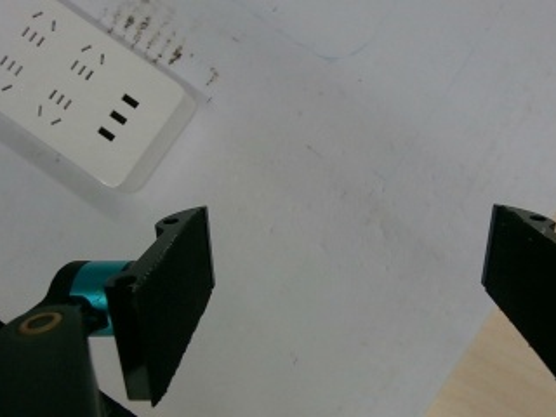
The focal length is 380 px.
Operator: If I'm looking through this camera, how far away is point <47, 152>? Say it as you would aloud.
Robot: Twelve inches.
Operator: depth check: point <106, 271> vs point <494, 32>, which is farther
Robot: Point <494, 32>.
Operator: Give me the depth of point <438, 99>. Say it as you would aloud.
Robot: Eleven inches.
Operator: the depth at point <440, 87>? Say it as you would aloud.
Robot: Eleven inches.
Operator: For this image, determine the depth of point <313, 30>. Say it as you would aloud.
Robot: Eleven inches.
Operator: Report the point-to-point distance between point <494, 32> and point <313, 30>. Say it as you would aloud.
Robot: Six inches.
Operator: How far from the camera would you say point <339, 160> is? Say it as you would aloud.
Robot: Eleven inches.
